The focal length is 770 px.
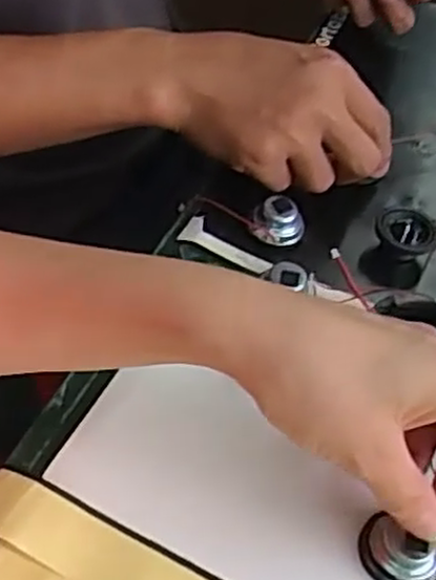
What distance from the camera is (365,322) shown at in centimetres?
29.9

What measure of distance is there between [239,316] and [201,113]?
7.98 inches

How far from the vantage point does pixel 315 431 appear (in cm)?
29.3

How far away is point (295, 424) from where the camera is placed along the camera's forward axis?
0.293 meters

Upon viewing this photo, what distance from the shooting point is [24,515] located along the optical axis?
33.8 cm

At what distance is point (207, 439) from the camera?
1.254 ft

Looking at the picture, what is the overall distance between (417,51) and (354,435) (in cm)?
45.5

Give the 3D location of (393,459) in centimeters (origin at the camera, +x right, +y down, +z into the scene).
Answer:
(6.7, 6.5, 30.0)

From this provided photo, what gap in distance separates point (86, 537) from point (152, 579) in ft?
0.113

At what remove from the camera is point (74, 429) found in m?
0.375

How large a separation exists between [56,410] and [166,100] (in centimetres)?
19.3

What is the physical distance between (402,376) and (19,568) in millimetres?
179

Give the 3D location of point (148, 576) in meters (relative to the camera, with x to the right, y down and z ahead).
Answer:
(-0.030, 0.123, 0.330)

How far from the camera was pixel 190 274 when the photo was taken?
303 mm

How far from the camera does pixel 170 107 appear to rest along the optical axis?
17.95 inches

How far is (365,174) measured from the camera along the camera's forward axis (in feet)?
1.569

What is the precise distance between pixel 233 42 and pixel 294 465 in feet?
0.825

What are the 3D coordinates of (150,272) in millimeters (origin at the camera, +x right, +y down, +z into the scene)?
(-27, -7, 305)
